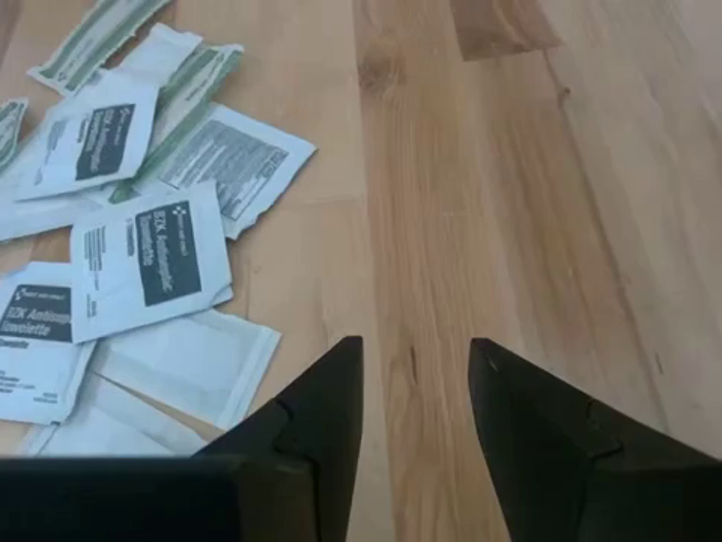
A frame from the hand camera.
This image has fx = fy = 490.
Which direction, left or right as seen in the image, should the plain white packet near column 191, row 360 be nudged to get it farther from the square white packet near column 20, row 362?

right

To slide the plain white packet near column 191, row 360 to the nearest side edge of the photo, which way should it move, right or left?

left

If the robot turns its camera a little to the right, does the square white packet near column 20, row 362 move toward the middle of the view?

no

